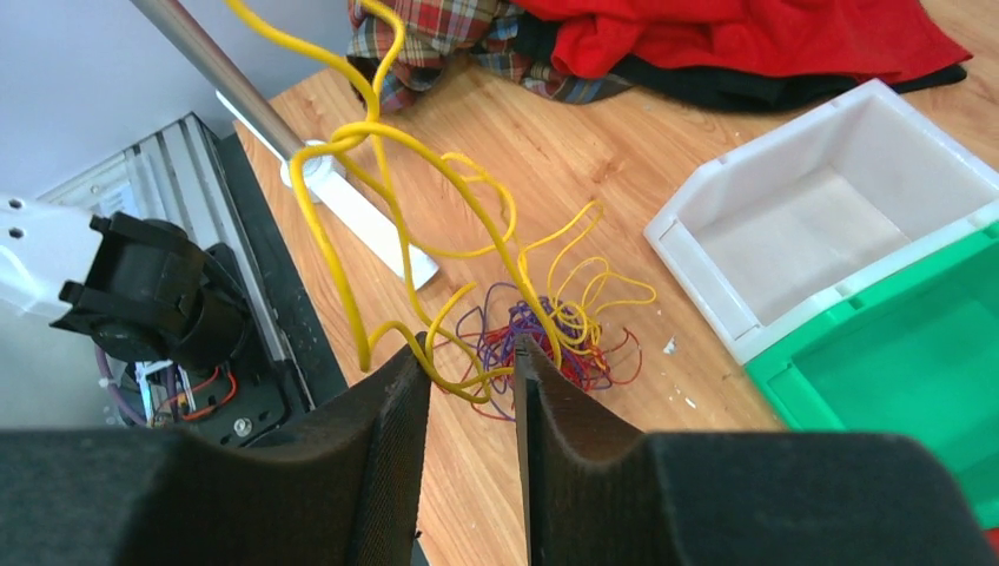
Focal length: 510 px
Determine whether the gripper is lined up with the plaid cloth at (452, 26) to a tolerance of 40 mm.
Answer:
no
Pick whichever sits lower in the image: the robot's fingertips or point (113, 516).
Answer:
point (113, 516)
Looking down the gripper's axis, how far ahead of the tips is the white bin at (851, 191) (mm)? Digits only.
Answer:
230
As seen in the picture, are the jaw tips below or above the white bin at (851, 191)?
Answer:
below
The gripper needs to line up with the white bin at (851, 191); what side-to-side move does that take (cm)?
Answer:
28.7 to the right
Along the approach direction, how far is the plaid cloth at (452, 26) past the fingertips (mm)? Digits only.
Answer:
393
